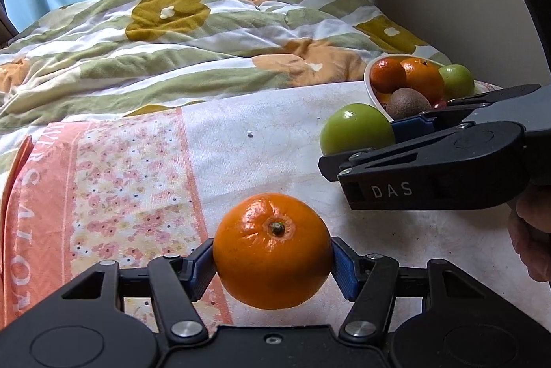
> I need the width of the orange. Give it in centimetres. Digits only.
5.1
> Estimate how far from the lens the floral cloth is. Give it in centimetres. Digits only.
22.3
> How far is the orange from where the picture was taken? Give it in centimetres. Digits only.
11.5
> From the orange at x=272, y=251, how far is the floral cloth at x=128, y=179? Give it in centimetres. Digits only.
16.3
